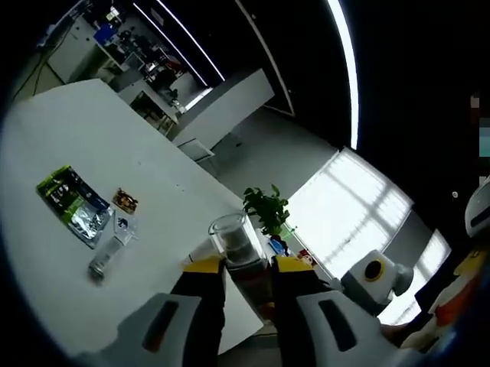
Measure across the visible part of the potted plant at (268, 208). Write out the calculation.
Physical size ≈ 34.3 cm
Edges: (252, 188), (281, 225)
Size in the image = √((281 − 252)² + (225 − 188)²) = 47 px
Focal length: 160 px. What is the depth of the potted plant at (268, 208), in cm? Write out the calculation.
Depth = focal length × physical size / size in the image = 160 × 34.3 / 47 = 116.8 cm
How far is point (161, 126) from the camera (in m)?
2.89
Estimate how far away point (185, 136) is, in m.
2.74
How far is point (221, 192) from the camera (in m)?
1.29
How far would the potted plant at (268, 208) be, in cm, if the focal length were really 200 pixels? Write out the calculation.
Depth = focal length × physical size / size in the image = 200 × 34.3 / 47 = 146.0 cm
